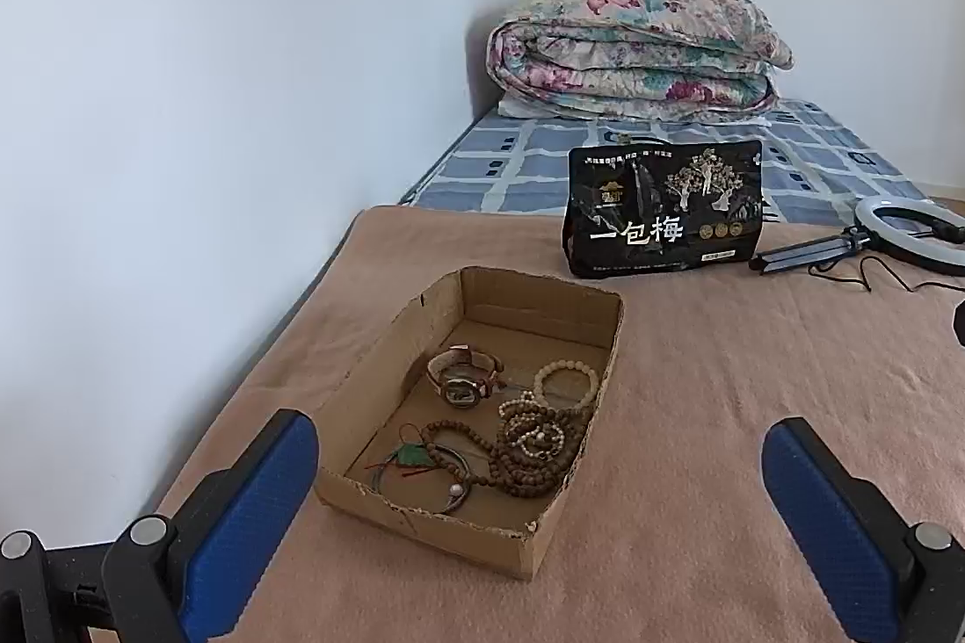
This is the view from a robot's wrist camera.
If the watch and the black snack bag at column 647, row 207 were moved into a crowded drawer, which would need the larger clear patch, the black snack bag at column 647, row 207 or the watch?

The black snack bag

Photographed from the same distance, which would take up fewer pixels in the image, the watch or the black snack bag at column 647, row 207?

The watch

